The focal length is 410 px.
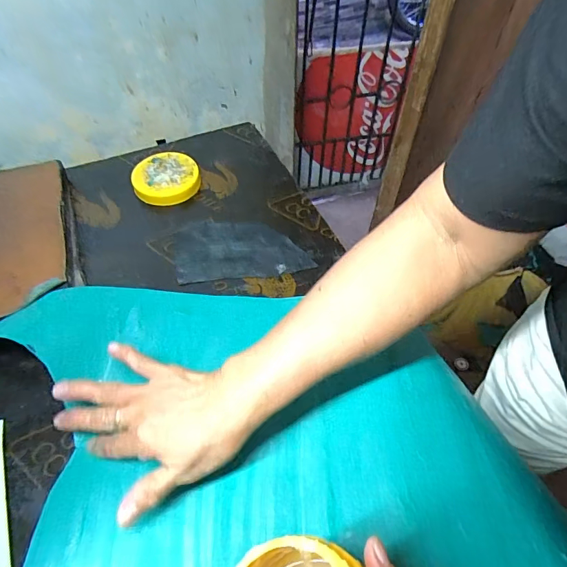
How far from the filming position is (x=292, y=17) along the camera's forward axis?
3.267ft

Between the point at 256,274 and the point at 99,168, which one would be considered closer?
the point at 256,274

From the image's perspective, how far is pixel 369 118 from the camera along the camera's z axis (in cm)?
156.2

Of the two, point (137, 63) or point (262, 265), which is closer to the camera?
point (262, 265)

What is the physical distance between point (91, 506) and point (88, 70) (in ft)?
3.19

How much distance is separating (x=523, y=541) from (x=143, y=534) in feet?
0.98

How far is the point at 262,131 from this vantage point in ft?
4.09

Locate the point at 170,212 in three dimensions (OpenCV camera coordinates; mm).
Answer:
(-156, -97, 564)

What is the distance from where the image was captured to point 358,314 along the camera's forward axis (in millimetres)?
304

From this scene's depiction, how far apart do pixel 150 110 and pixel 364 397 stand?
0.98 metres

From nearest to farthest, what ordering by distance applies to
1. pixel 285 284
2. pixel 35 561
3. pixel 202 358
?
1. pixel 35 561
2. pixel 202 358
3. pixel 285 284

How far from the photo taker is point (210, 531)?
330 millimetres

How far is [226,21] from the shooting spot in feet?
3.33

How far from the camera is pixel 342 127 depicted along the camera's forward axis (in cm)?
157.3

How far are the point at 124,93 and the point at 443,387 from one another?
1.01m

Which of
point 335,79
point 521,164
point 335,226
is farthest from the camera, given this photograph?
point 335,226

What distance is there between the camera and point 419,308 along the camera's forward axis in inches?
11.81

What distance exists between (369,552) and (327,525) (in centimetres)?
9.6

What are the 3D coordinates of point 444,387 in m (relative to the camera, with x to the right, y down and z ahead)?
(0.156, 0.101, 0.395)

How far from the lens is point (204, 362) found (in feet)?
1.36

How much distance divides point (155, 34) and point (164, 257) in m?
0.75

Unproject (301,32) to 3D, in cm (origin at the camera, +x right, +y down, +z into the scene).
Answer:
(5.6, -76.3, 124.2)
